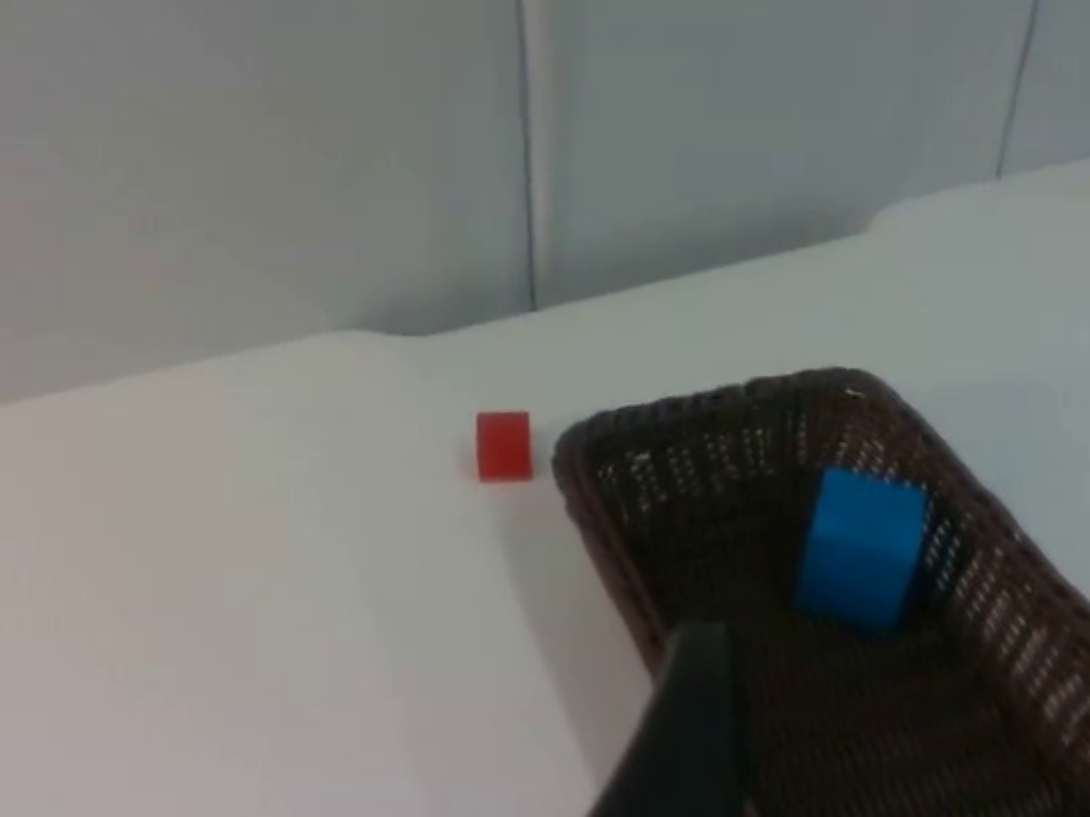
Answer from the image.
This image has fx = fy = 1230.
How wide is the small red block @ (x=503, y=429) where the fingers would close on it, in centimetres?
2.8 cm
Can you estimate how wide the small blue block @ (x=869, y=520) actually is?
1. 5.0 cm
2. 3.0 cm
1.
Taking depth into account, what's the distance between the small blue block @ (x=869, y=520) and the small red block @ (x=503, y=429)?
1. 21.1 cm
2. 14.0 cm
1.
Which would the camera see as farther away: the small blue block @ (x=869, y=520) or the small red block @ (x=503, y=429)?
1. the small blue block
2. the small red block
2.
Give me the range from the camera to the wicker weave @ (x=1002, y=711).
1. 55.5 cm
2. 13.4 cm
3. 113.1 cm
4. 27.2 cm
1.
